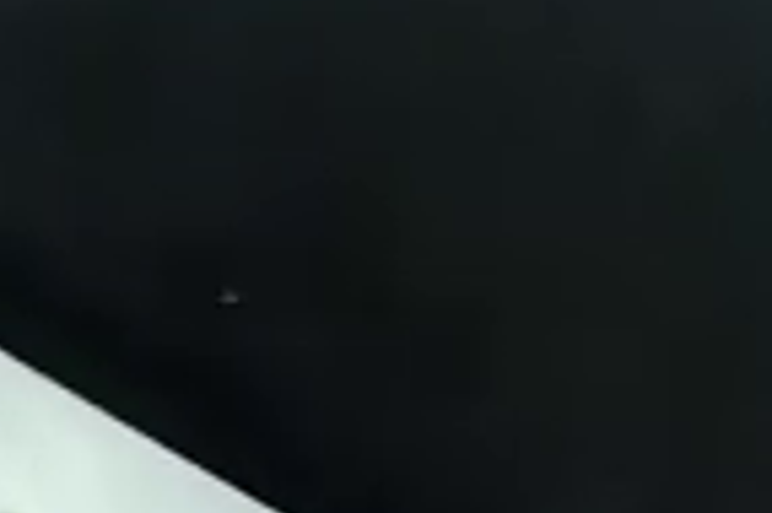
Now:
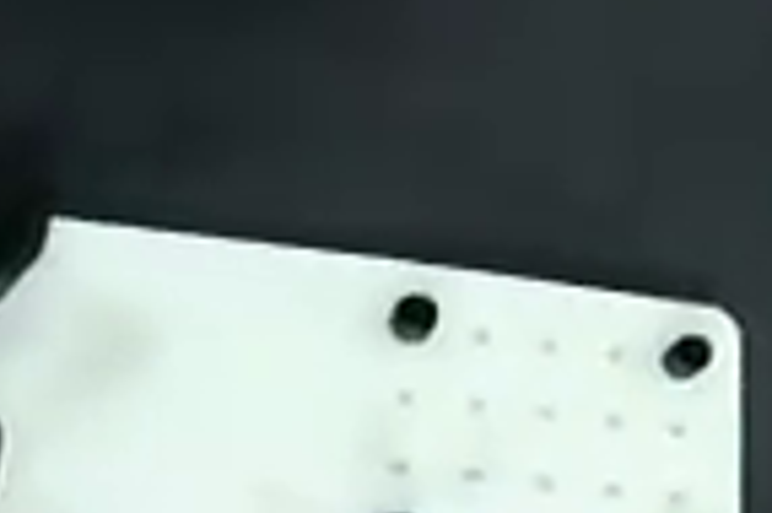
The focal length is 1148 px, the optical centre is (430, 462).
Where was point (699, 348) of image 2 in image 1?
out of view
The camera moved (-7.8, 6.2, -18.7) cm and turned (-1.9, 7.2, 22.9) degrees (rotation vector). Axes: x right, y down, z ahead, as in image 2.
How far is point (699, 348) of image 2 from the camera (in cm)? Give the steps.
Match in image 1: out of view, so can't triangulate
Estimated depth ≈ 31.9 cm
